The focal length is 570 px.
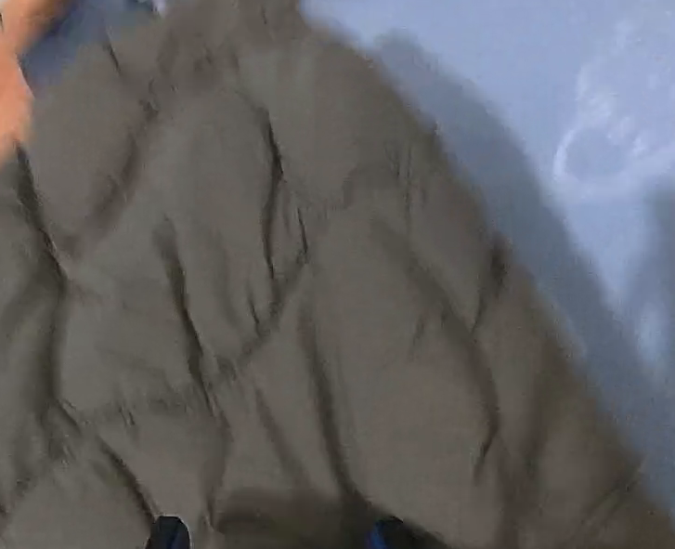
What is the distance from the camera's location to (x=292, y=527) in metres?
0.118

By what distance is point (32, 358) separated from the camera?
0.167 metres

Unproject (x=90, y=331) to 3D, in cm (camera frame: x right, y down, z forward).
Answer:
(-7.5, 1.5, 16.3)

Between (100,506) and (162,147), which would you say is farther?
(162,147)

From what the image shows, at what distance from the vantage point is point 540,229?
0.697ft

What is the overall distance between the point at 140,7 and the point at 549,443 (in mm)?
399

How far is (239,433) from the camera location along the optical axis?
13.1 centimetres

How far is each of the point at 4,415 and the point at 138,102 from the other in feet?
0.407

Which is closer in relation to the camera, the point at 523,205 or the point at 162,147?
the point at 162,147

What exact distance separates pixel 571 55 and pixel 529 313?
0.191 m

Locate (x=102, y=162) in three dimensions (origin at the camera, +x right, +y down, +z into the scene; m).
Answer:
(-0.085, -0.045, 0.199)

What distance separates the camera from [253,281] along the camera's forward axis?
0.484ft

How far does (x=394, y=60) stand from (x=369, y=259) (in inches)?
8.63

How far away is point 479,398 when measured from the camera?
0.389 feet

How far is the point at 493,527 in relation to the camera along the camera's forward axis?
0.107 meters

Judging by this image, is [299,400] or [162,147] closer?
[299,400]

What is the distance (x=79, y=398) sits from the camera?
0.154m

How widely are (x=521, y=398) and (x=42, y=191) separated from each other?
7.50 inches

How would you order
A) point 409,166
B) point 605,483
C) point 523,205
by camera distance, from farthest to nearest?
point 523,205 > point 409,166 > point 605,483

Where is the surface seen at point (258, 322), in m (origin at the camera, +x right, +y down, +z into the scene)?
(-0.020, 0.012, 0.143)

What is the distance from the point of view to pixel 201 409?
138mm

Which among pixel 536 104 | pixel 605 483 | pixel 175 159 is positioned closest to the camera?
pixel 605 483

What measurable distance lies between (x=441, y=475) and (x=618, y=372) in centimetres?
9.1
